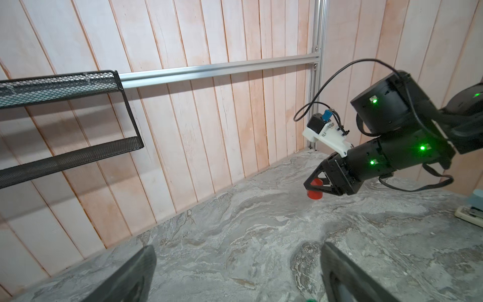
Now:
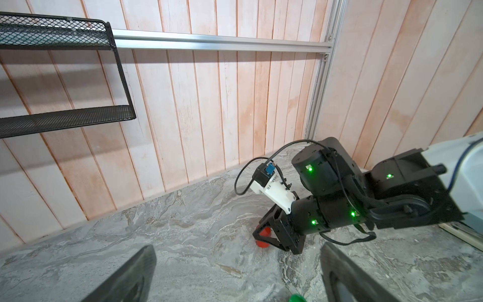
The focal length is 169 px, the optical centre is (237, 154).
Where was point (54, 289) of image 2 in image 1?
out of view
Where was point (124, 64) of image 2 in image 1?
[130, 101]
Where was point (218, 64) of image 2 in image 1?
[214, 88]
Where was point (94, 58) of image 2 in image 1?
[105, 100]
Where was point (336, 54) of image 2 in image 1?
[325, 62]
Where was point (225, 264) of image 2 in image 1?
[238, 277]
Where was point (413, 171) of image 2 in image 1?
moved
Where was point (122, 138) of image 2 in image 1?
[133, 166]
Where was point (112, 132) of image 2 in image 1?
[123, 162]
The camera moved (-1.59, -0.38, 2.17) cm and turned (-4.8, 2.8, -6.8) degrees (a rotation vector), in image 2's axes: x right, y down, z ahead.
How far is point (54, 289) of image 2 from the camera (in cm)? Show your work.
In image 1: out of view, so can't triangulate
Depth by eye ~ 30.3 cm
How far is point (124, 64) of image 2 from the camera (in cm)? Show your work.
In image 1: (130, 101)
Lens distortion: small, but non-square pixels can throw off triangulation
Depth by eye ~ 36.4 cm
